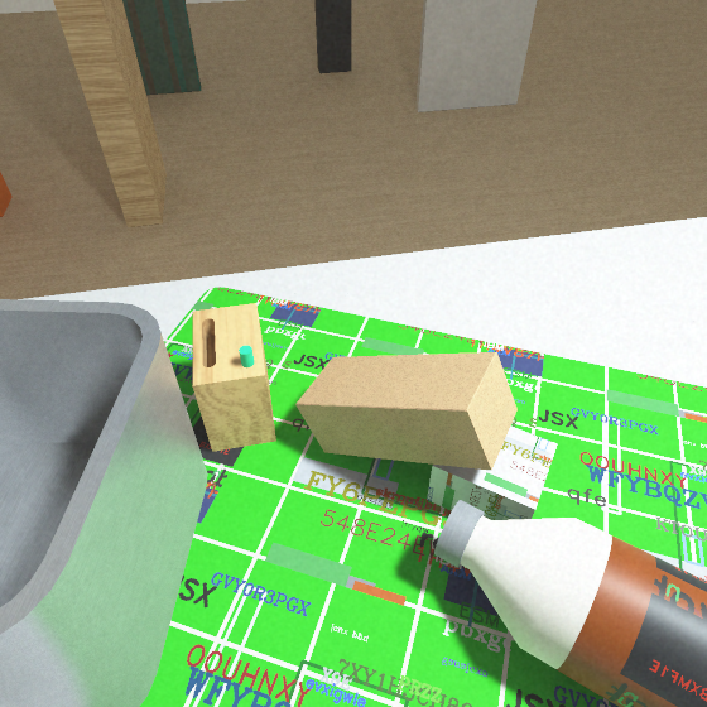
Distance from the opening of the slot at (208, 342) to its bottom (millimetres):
15 millimetres
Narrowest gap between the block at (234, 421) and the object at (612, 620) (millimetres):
124 millimetres
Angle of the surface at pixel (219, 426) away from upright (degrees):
0°
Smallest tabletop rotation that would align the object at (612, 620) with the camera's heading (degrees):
58°
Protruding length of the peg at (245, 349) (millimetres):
11 millimetres
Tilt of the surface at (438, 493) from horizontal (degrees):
90°
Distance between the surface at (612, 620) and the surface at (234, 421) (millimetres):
221 millimetres
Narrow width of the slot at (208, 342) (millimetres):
8 millimetres
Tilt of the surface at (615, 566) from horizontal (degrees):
7°
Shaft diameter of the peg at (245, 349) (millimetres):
7 millimetres
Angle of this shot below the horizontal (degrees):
45°
